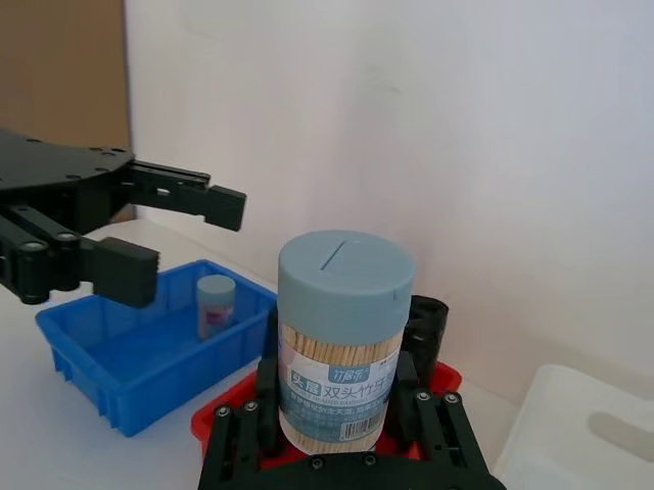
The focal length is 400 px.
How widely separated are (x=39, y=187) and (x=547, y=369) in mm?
442

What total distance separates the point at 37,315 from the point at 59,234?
0.398m

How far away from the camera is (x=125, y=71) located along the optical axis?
0.790m

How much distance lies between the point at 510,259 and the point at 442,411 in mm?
386

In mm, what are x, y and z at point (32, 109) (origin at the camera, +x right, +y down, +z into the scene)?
(-509, -236, 692)

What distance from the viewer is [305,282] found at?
121mm

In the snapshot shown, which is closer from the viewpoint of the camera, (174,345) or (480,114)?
(480,114)

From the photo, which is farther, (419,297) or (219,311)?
(219,311)

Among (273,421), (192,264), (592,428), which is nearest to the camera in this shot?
(273,421)

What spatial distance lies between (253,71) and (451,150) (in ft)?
1.102

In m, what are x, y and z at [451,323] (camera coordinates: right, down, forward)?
(0.170, 0.105, 0.542)

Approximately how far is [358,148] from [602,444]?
435 mm

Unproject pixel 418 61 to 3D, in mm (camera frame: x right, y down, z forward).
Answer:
(112, -221, 481)

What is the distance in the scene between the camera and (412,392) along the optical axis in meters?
0.145

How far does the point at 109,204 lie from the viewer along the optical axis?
175mm

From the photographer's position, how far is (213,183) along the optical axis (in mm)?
743

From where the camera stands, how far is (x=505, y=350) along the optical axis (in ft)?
1.669

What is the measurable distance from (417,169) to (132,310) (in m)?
0.418

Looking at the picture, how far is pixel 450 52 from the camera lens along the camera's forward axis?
458mm

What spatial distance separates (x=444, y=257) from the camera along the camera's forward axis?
52.5 centimetres

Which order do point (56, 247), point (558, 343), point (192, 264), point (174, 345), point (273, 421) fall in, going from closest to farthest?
1. point (56, 247)
2. point (273, 421)
3. point (558, 343)
4. point (174, 345)
5. point (192, 264)

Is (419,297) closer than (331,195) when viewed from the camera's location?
Yes

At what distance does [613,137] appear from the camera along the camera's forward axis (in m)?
0.390
